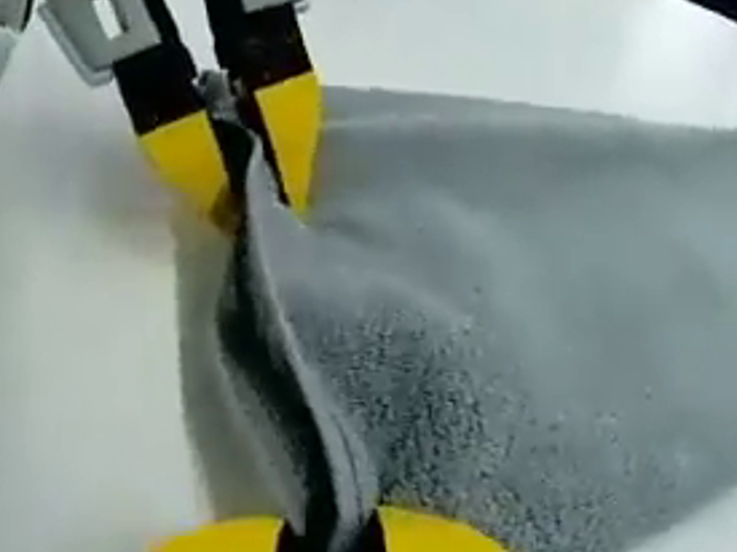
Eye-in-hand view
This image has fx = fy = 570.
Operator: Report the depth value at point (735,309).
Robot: 19.4 centimeters
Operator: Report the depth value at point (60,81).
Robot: 22.5 centimeters
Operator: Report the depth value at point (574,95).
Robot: 32.8 centimeters
